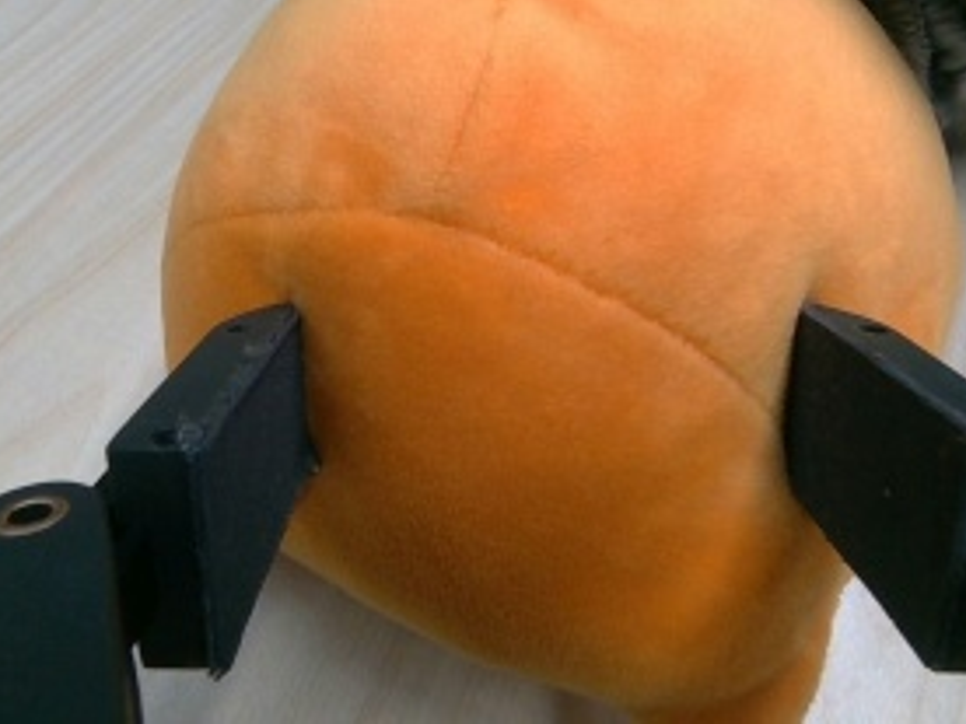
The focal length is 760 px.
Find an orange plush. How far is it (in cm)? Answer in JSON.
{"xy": [565, 145], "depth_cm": 8.3}
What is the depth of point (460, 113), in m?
0.085
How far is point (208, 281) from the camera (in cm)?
10.1
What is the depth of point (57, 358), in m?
0.175
